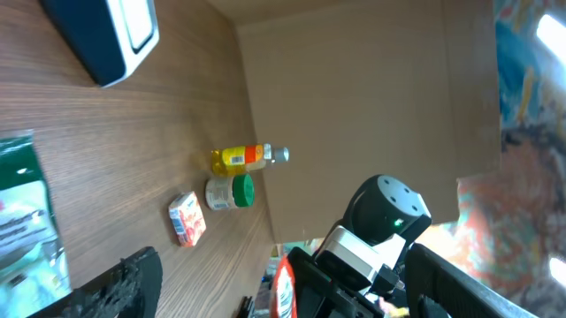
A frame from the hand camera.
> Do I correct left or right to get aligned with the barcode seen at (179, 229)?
Left
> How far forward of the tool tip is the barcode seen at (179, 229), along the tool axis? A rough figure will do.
28 centimetres
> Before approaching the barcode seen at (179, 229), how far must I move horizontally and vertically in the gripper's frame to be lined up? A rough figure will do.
Left: 16 centimetres, down: 22 centimetres
